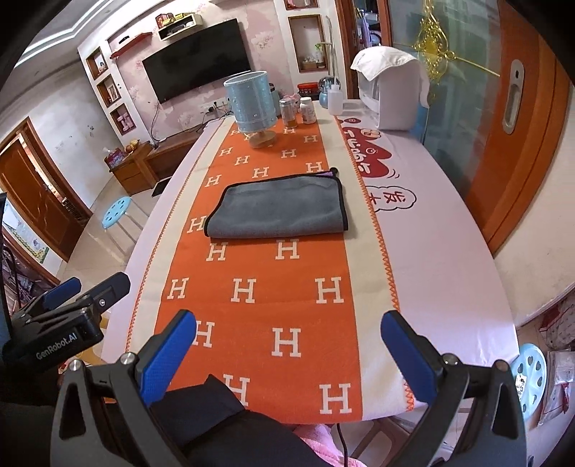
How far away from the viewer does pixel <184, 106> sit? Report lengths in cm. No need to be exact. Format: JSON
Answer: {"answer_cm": 190}
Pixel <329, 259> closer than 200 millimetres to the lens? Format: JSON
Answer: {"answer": false}
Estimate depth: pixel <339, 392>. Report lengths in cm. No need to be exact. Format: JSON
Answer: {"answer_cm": 25}
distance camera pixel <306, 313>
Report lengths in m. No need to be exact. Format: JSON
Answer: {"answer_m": 0.34}
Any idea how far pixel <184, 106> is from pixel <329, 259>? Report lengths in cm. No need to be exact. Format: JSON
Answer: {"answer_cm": 254}
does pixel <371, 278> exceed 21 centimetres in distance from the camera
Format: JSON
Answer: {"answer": true}
